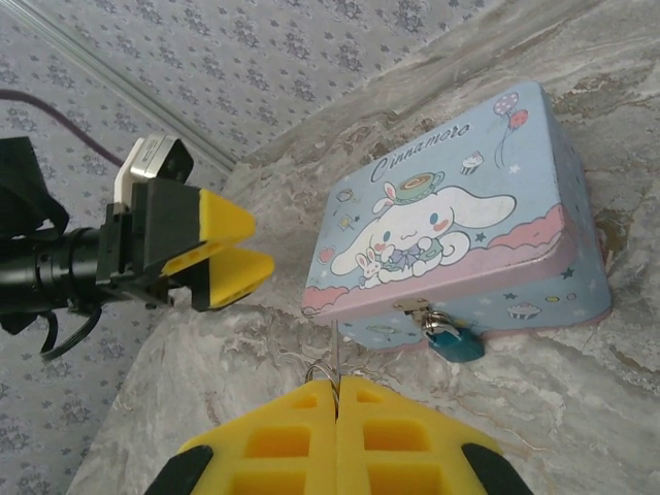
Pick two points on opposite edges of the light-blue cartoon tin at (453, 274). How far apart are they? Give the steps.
Physical size: about 15.1 cm
Edge pixels: (413, 142), (478, 356)
Apparent size = sqrt((478 - 413)^2 + (356 - 142)^2) = 224 px
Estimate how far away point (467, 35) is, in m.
0.47
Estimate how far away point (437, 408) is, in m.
0.25
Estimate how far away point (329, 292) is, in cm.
26.9
